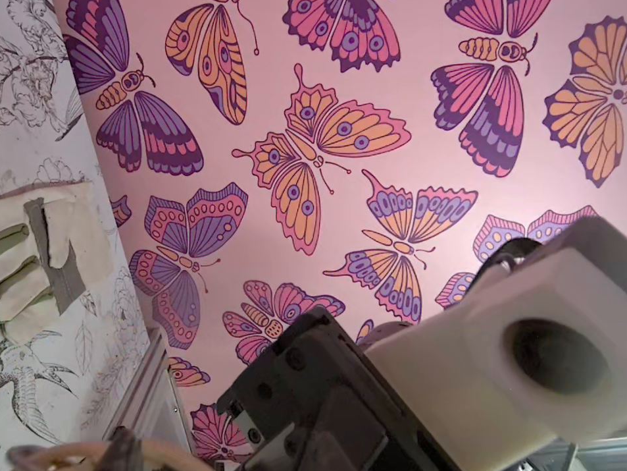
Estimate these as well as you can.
How much deeper does pixel (x=7, y=342) sit in the image than pixel (x=340, y=351)? [cm]
Answer:
21.3 centimetres
Check which of pixel (x=24, y=210) and pixel (x=476, y=248) is farther from the camera.
Answer:
Pixel (x=476, y=248)
Say how far pixel (x=416, y=163) is from the pale glove at (x=35, y=258). [cm]
Answer:
52.5 centimetres
